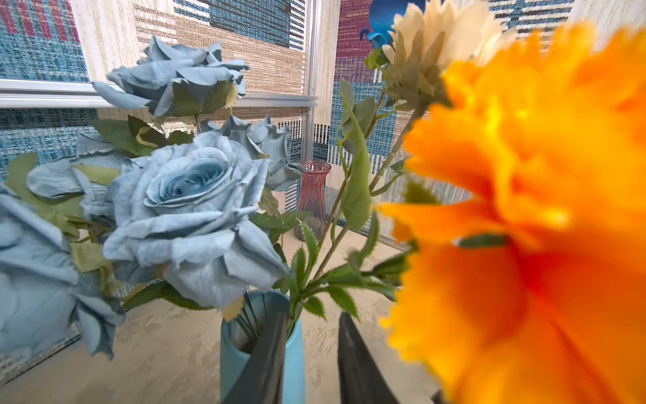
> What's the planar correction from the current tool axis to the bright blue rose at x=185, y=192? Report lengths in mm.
left 64 mm, up 36 mm
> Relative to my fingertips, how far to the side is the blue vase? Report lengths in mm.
left 59 mm
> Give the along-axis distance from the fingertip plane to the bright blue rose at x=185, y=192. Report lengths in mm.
46 mm
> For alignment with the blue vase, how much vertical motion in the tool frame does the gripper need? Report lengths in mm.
down 101 mm
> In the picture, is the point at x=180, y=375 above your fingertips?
no
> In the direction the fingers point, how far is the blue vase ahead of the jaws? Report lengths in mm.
45 mm
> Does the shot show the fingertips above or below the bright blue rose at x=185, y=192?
below
